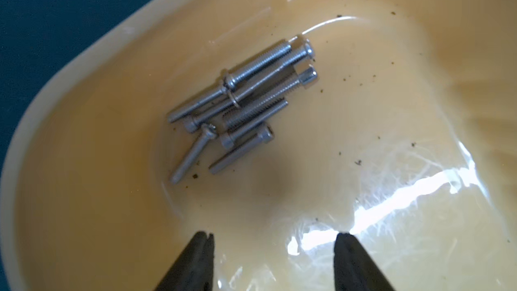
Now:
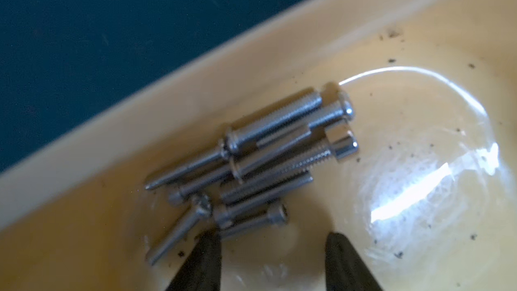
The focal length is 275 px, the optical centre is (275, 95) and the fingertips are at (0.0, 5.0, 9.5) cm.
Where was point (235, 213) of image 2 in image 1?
[235, 137]
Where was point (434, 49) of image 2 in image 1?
[365, 3]
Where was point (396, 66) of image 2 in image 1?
[342, 17]
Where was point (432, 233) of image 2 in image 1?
[381, 143]
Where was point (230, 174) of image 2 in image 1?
[230, 105]
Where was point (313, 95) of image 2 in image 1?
[285, 43]
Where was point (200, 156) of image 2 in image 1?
[207, 93]
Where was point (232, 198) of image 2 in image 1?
[232, 125]
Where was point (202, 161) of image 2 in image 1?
[208, 98]
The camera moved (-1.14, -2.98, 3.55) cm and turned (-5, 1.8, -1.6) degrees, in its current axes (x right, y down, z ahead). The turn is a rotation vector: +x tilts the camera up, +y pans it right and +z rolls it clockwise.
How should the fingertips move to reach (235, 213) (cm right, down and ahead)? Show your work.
Same point in image 1: (235, 137)
Lens distortion: small
With the camera's turn undone = (235, 137) rotated by (5, -1.8, 1.6) degrees = (226, 112)
Shift in y = 112 - 213 = -101 px
Pixels from centre = 112 - 95 = 17 px
Depth = (focal length * move down - pixels from centre * move ahead) / shift = (275 * (-2.98) - 17 * 3.55) / (-101) = (-819.5 - 60.35) / (-101) = -879.85 / (-101) = 8.7 cm
Right of the camera ≈ -1.2 cm
Down from the camera ≈ 3.5 cm
From the fingertips = (right, down, depth) - fingertips = (-1.2, 3.5, 8.7) - (0.0, 5.0, 9.5) = (-1.2, -1.5, -0.8) cm
Between the fingers? maybe
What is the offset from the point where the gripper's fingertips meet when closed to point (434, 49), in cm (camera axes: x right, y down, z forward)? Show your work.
Same point in image 1: (365, 3)
Lens distortion: small
With the camera's turn undone = (365, 3) rotated by (5, -1.8, 1.6) degrees = (361, -21)
Shift in x = 361 - 434 = -73 px
Pixels from centre = 361 - 275 = 86 px
Depth = (focal length * move right - pixels from centre * move ahead) / shift = (275 * (-1.14) - 86 * 3.55) / (-73) = (-313.5 - 305.3) / (-73) = -618.8 / (-73) = 8.5 cm
Right of the camera = (x - centre x) * depth / focal length = (434 - 275) * 8.5 / 275 = 4.9 cm
Down from the camera = (y - centre y) * depth / focal length = (49 - 95) * 8.5 / 275 = -1.4 cm
From the fingertips = (right, down, depth) - fingertips = (4.9, -1.4, 8.5) - (0.0, 5.0, 9.5) = (4.9, -6.4, -1.0) cm
Between the fingers? no
